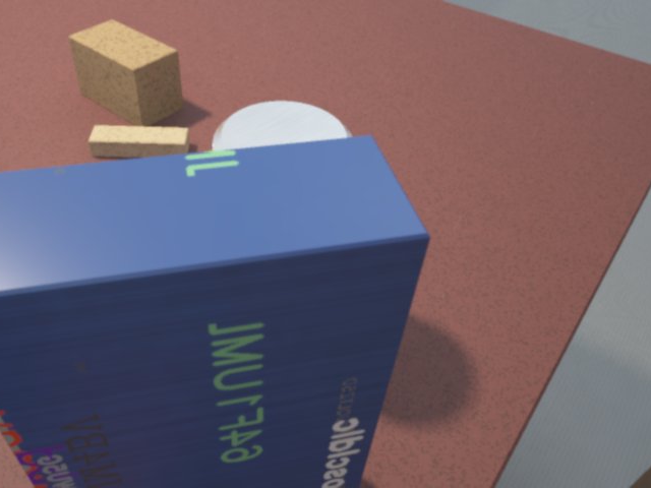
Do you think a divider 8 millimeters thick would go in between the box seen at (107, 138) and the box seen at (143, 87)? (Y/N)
Y
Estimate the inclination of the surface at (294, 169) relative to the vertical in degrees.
about 90°
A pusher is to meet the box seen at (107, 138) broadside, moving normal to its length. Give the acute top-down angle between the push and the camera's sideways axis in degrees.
about 83°
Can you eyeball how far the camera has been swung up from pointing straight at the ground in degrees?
about 46°
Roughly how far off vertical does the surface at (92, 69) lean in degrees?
about 0°
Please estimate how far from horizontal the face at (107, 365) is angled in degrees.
about 90°
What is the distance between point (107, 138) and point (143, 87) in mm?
about 51 millimeters
